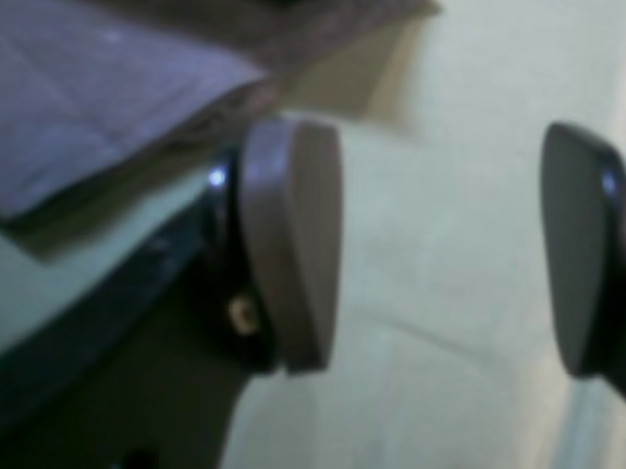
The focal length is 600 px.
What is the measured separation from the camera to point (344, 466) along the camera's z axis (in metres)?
0.206

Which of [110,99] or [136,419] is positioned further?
[110,99]

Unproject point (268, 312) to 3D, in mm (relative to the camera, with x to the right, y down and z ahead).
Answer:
(-6, 11, 91)

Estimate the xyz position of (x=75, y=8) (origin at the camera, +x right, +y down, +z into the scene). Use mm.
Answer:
(-89, -88, 251)

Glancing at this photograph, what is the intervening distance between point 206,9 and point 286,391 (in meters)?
0.150

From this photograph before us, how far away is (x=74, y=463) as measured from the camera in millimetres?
66

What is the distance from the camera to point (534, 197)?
0.216 meters

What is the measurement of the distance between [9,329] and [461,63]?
187 mm

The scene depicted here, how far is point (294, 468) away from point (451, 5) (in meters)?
0.185

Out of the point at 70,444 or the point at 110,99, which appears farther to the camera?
the point at 110,99

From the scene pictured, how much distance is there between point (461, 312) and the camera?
21.1cm

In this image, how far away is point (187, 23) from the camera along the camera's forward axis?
0.245 m

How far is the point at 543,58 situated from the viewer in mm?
227

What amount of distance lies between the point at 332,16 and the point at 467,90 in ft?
0.203

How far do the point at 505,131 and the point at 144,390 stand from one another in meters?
0.183

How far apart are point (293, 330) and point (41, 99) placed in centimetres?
19.0

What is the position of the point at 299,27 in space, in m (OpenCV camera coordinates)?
(-0.004, -0.082, 0.240)

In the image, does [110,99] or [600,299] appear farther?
[110,99]

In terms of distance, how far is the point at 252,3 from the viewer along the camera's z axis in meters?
0.244

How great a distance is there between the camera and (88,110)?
0.792 feet

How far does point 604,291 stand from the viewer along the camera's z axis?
7.8cm
